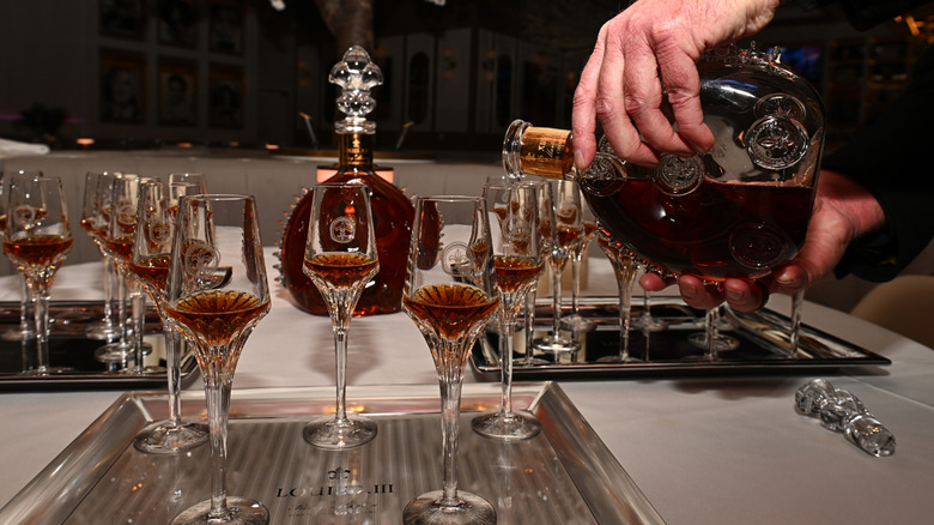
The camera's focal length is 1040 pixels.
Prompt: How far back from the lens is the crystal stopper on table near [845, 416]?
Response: 79.0 cm

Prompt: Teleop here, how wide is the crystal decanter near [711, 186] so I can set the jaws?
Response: 15.9 cm

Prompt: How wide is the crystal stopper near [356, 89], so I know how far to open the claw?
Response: 5.1 cm

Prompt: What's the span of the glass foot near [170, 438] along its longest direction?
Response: 5.4 cm

